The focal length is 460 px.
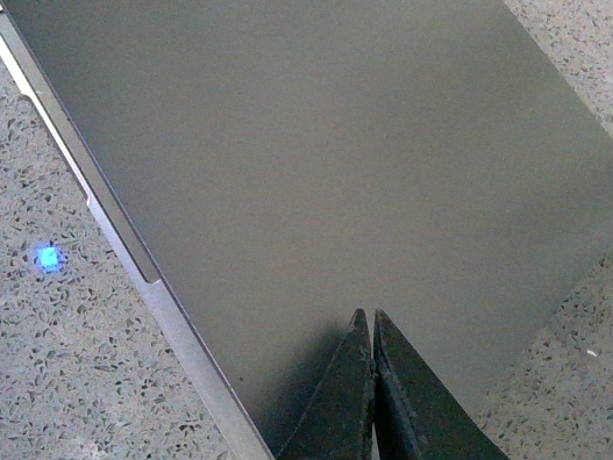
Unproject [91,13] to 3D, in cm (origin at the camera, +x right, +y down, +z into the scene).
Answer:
(-5.3, -5.3, 11.3)

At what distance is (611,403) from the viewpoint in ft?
0.628

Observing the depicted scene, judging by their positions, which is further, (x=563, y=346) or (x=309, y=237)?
(x=563, y=346)

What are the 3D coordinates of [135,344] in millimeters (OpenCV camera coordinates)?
(-64, 43, 175)

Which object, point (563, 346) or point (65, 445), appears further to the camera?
point (563, 346)

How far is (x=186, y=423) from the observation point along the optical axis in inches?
6.72

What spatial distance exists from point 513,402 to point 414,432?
14.5 cm

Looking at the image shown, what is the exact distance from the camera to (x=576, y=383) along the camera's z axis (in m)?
0.192

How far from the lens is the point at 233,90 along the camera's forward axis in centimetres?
11.7

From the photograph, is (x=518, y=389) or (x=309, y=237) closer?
(x=309, y=237)

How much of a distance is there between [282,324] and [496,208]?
0.284 feet

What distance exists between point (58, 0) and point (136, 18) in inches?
0.72

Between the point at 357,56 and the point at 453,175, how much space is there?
0.047m

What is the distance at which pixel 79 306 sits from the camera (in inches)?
6.92

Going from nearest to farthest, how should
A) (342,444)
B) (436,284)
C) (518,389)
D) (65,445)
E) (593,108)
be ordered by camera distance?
(342,444) < (436,284) < (65,445) < (518,389) < (593,108)

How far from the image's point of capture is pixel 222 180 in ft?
0.353

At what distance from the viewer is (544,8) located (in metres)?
0.239

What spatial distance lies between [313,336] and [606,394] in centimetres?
16.1

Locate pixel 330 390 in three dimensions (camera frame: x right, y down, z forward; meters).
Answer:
(0.004, 0.026, 0.074)

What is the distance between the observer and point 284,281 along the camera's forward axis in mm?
104

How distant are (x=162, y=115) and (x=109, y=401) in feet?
0.374

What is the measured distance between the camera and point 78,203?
18.4 cm

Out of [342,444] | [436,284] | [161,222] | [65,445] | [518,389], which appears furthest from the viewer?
[518,389]
